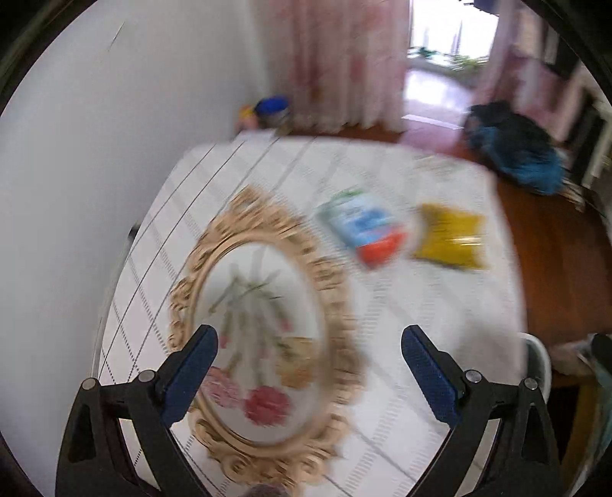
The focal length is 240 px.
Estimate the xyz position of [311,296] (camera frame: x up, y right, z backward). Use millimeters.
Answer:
(-38, 4, -243)

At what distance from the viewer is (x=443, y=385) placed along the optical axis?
6.5 centimetres

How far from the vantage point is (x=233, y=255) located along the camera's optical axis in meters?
0.27

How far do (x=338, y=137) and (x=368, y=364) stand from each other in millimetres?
1080

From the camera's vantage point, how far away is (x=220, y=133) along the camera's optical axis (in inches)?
32.08

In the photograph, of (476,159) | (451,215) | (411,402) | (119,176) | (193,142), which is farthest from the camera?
(476,159)

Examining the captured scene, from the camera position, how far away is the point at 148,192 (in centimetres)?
51.2

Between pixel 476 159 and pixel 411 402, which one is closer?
pixel 411 402

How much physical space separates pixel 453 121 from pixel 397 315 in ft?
5.08

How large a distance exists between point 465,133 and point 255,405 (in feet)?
5.07

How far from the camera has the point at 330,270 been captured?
0.25 m

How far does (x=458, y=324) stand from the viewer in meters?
0.21

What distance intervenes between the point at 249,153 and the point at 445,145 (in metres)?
1.11

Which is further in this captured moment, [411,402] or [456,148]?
[456,148]

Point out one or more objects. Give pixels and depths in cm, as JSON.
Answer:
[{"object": "blue-and-red packet", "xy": [363, 226], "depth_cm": 23.8}, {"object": "crumpled yellow wrapper", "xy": [451, 237], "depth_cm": 21.9}]

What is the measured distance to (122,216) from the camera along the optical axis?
0.43 metres

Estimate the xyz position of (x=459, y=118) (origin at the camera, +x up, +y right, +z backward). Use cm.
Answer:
(96.2, 102.4, -112.4)

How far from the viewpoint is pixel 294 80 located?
2.628 ft
